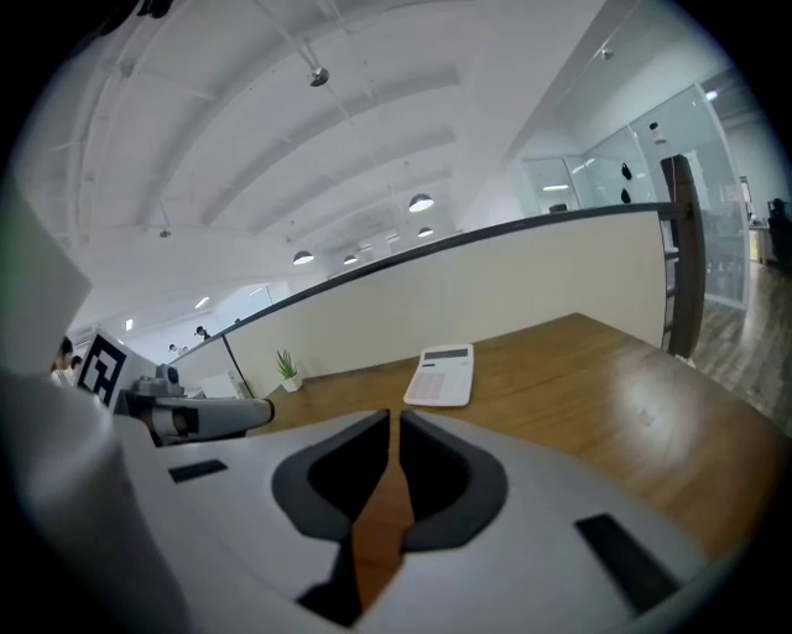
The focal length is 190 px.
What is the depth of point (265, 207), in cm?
319.3
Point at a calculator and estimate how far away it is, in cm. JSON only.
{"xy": [442, 377], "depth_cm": 33.8}
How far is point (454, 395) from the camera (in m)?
0.290
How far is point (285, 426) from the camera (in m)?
0.354
